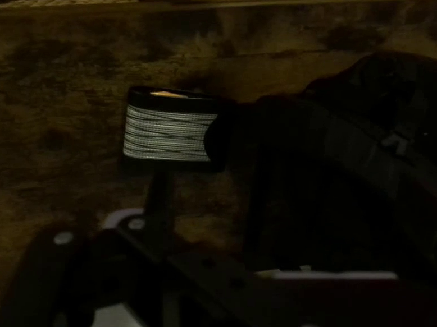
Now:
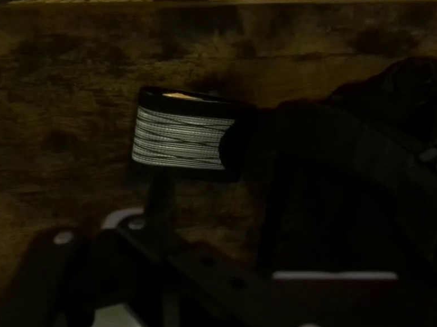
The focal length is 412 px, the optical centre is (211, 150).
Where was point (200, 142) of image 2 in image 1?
[186, 136]
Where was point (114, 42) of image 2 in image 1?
[103, 45]
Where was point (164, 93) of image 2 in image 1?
[152, 92]
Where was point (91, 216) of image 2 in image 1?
[87, 210]
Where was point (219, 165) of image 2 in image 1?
[205, 157]
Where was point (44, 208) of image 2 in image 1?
[42, 203]
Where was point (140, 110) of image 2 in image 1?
[129, 108]
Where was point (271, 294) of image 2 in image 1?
on the gripper
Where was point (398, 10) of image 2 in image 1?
[364, 9]
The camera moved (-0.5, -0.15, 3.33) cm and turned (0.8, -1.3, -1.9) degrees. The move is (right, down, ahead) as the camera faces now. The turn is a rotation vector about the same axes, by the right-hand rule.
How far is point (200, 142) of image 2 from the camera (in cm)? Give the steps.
In image 1: (186, 136)
Lens distortion: small
Without the rotation = (186, 136) rotated by (-0.8, 1.3, 1.9) degrees = (196, 141)
Disparity in x = 196 - 200 = -4 px, too small to triangulate
Depth by eye ≈ 42.8 cm
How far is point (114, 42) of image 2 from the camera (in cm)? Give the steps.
In image 1: (103, 45)
Lens distortion: small
Without the rotation = (103, 45) rotated by (-0.8, 1.3, 1.9) degrees = (117, 48)
Disparity in y = 48 - 42 = 6 px, too small to triangulate
Depth by eye ≈ 39.4 cm
